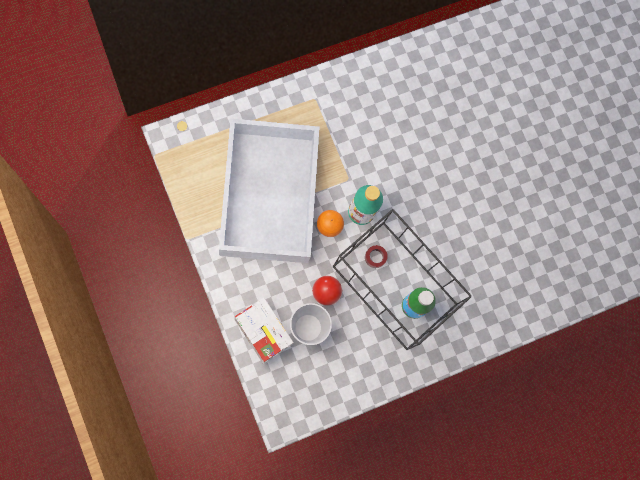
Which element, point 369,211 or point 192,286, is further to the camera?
point 192,286

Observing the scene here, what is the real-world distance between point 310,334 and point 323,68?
63.3 centimetres

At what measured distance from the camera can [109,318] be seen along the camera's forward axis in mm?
2653

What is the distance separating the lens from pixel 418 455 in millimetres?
2655

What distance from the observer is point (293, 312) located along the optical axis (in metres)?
1.94

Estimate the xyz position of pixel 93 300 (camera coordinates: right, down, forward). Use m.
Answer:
(-0.669, 0.179, 2.660)

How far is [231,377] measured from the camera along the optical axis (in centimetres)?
265.1

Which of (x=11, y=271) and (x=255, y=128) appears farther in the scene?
(x=11, y=271)

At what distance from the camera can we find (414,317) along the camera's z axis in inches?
79.30

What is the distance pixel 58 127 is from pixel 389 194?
1.19 meters

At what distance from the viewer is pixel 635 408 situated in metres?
2.75

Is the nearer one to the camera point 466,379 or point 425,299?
point 425,299

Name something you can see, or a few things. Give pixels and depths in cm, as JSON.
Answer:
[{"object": "box", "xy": [263, 330], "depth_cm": 193.5}]

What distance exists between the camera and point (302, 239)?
2.05 metres

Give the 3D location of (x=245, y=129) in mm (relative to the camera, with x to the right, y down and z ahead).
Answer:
(-170, -252, 2051)

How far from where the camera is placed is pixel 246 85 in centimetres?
284.2

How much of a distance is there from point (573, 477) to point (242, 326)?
129.9cm

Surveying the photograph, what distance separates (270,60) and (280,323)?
1142 mm
